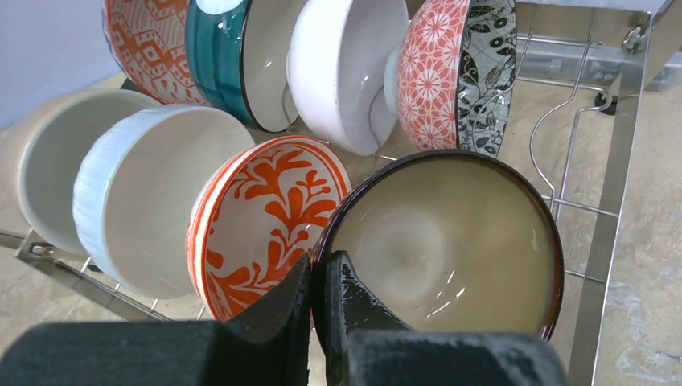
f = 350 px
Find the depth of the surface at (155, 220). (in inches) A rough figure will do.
7 inches
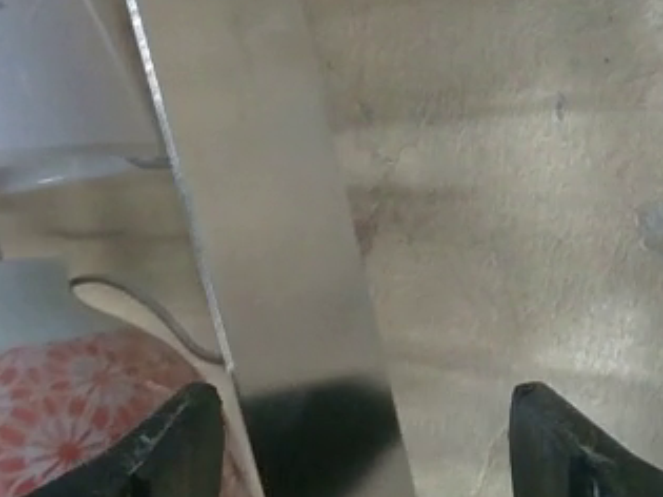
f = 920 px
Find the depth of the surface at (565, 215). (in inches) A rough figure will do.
7 inches
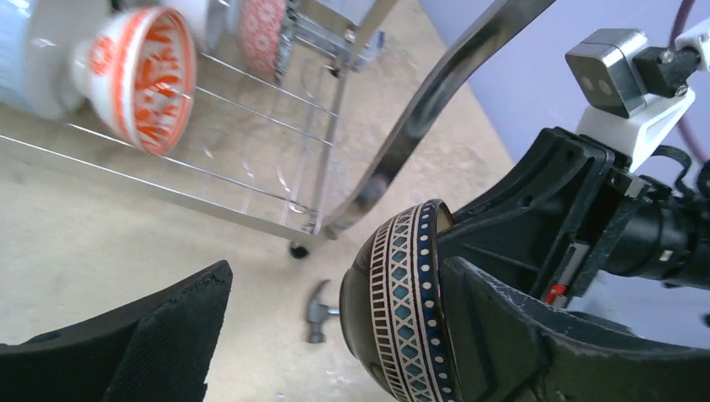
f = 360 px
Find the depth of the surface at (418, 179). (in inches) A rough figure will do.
20 inches
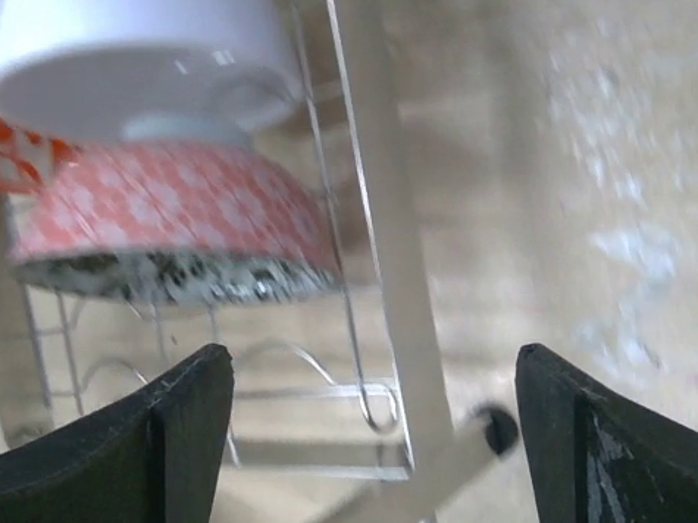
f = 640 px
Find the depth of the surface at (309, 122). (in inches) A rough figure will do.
12 inches
